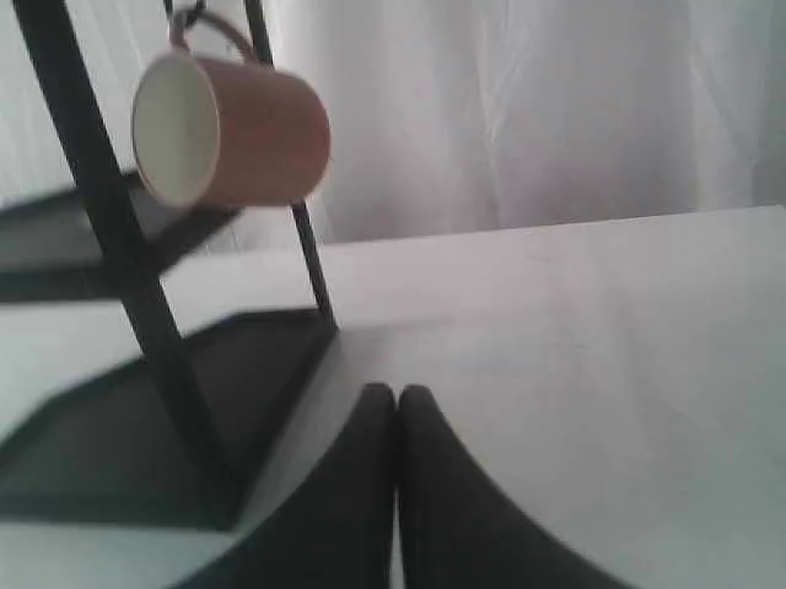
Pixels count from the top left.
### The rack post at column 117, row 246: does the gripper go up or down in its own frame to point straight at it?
down

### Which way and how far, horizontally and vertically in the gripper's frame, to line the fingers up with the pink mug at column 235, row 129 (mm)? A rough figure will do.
left 81 millimetres, then up 29 millimetres

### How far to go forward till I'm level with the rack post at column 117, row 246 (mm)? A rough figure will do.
197 millimetres

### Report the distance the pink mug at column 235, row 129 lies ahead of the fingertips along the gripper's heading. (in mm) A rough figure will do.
232 millimetres

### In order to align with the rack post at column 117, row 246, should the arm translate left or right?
left

